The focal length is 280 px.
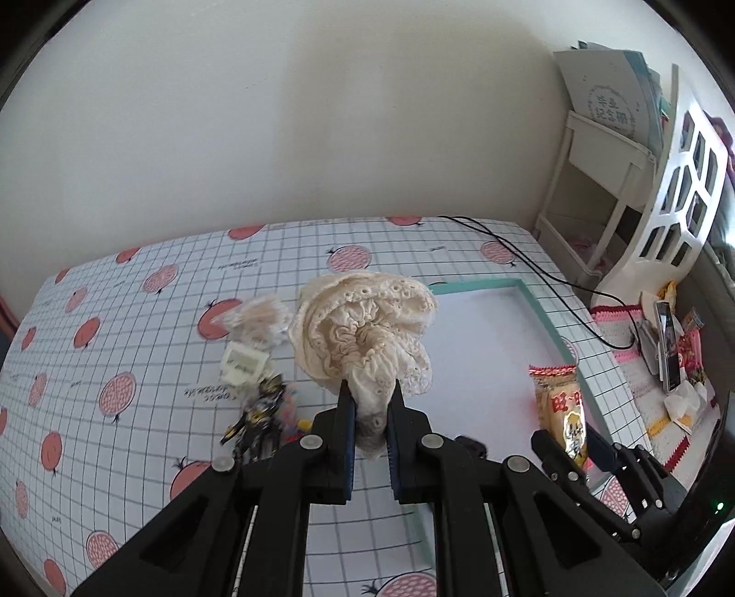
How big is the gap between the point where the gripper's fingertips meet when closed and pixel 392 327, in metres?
0.032

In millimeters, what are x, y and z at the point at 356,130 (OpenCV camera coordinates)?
(-17, -325, 416)

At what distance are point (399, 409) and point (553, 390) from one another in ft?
0.448

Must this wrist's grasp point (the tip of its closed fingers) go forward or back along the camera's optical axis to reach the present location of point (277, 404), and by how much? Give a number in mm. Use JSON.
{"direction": "forward", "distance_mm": 102}

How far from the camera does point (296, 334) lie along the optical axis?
12.5 centimetres

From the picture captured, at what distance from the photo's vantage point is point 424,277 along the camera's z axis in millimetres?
393

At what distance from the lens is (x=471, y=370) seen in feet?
0.958

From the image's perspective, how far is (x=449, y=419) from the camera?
0.256 meters

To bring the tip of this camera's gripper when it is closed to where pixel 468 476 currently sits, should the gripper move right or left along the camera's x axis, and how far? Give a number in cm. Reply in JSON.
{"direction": "right", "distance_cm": 2.7}

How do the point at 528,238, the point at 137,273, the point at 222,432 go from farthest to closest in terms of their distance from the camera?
1. the point at 528,238
2. the point at 137,273
3. the point at 222,432

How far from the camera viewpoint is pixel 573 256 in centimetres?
44.9

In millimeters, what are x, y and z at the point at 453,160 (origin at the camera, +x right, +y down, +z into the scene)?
(170, -303, 471)

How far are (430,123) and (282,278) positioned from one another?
14.87 inches

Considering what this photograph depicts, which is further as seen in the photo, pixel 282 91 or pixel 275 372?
pixel 282 91

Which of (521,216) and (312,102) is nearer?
(312,102)

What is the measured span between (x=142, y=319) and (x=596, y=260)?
0.782 metres

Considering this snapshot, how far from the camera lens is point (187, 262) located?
0.408m

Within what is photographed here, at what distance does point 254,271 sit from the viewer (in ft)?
1.288

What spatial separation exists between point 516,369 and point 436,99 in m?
0.454

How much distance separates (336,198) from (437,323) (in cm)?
33.2

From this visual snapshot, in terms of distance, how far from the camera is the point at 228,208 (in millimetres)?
490

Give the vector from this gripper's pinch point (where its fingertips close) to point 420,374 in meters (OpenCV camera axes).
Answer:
(0.025, -0.008, -0.005)

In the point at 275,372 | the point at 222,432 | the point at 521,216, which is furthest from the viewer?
the point at 521,216

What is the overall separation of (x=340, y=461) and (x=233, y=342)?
9.41 inches

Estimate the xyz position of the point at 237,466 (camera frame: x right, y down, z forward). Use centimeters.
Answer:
(-3.6, 4.2, 6.5)

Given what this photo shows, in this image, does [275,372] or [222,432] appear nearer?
[222,432]

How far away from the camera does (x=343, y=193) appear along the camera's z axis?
508 mm
